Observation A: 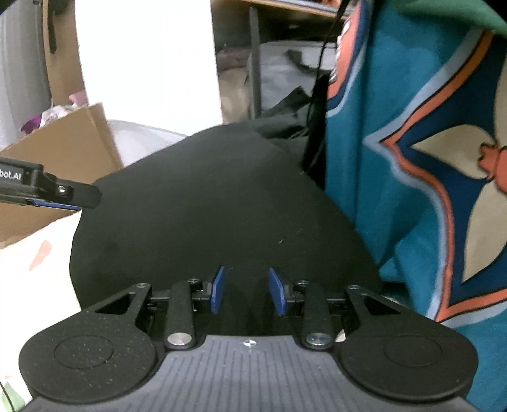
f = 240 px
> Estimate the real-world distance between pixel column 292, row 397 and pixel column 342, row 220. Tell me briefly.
The distance is about 20.7cm.
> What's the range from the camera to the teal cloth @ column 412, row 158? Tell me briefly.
About 13.3cm.
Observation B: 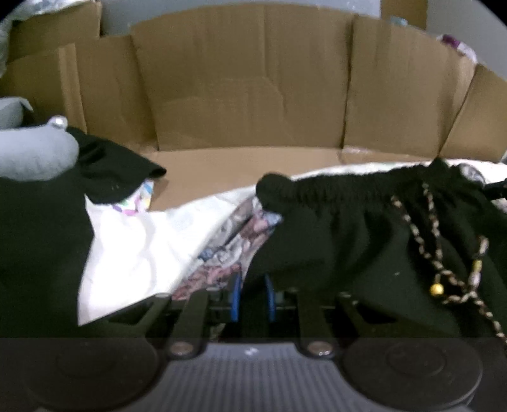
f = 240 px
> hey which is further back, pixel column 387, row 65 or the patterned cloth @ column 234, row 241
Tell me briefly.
My answer is pixel column 387, row 65.
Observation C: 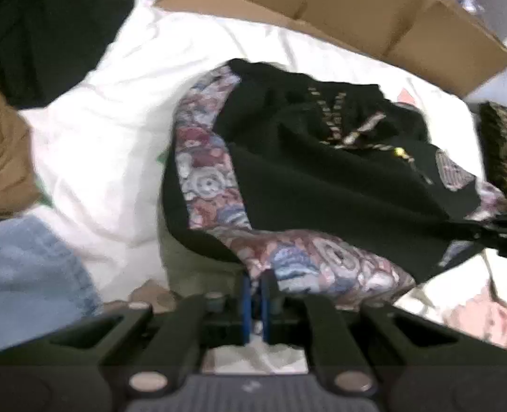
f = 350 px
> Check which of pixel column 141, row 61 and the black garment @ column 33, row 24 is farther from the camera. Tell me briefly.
Pixel column 141, row 61 is the farther one.
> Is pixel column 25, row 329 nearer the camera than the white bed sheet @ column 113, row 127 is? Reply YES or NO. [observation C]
YES
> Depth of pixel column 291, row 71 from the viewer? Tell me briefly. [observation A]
About 51.5cm.
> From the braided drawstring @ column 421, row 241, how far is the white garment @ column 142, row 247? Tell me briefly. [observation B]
23.4cm
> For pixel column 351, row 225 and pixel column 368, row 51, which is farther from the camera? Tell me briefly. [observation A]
My answer is pixel column 351, row 225.
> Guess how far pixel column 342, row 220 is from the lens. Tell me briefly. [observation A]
Pixel column 342, row 220 sits about 22.3cm away.
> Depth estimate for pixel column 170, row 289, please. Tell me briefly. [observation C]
Depth: 32.7cm.
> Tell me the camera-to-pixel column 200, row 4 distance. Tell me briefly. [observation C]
Looks like 55.0cm.
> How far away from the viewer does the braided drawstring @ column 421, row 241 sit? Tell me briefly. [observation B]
Around 16.1cm.
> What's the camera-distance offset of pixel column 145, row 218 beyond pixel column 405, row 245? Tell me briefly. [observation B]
Close to 4.0cm.
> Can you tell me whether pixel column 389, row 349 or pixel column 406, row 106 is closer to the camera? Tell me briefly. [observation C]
Pixel column 389, row 349, I think.
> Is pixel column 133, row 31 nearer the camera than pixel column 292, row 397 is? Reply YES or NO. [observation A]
NO
